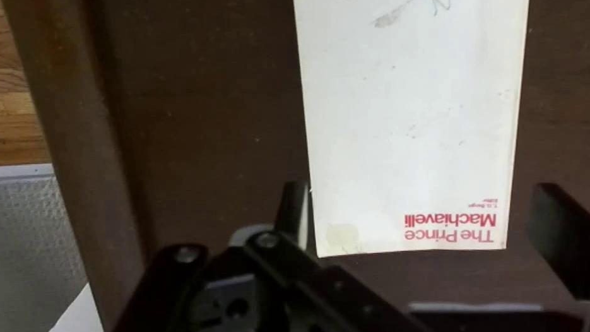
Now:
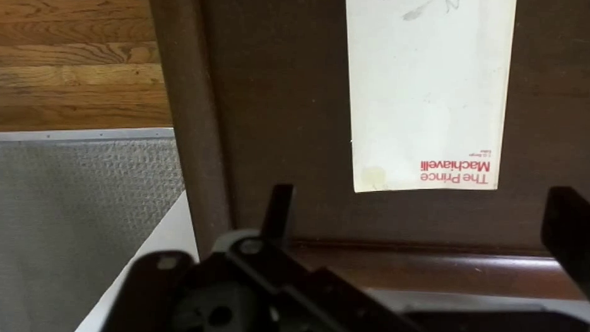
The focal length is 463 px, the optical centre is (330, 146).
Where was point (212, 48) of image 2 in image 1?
[110, 73]
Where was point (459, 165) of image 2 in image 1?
[455, 218]
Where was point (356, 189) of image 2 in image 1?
[320, 252]
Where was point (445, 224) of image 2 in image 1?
[439, 293]
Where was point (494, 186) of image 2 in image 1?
[502, 245]
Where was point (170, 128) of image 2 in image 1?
hidden
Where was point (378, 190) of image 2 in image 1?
[349, 254]
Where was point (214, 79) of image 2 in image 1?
[117, 114]
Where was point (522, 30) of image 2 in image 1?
[537, 38]
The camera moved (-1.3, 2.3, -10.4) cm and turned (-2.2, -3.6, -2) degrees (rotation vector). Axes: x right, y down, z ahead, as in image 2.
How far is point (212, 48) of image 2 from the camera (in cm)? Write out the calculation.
Match in image 1: (110, 73)
Lens distortion: small
With the camera's turn undone = (110, 73) rotated by (2.2, 3.6, 2) degrees = (146, 50)
Disparity in x = 146 − 212 = -66 px
Pixels from centre = 146 − 330 = -184 px
Depth = (focal length × move right − pixels from centre × move ahead) ÷ disparity = (463 × (-1.3) − (-184) × (-10.4)) ÷ (-66) = (-601.9 − 1913.6) ÷ (-66) = -2515.5 ÷ (-66) = 38.1 cm
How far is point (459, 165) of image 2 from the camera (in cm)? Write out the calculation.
Match in image 1: (455, 218)
Lens distortion: small
With the camera's turn undone = (455, 218) rotated by (2.2, 3.6, 2) degrees = (484, 206)
Disparity in y = 206 − 165 = 41 px
Pixels from centre = 206 − 146 = 60 px
Depth = (focal length × move down − pixels from centre × move ahead) ÷ disparity = (463 × 2.3 − 60 × (-10.4)) ÷ 41 = (1064.9 − (-624)) ÷ 41 = 1688.9 ÷ 41 = 41.2 cm
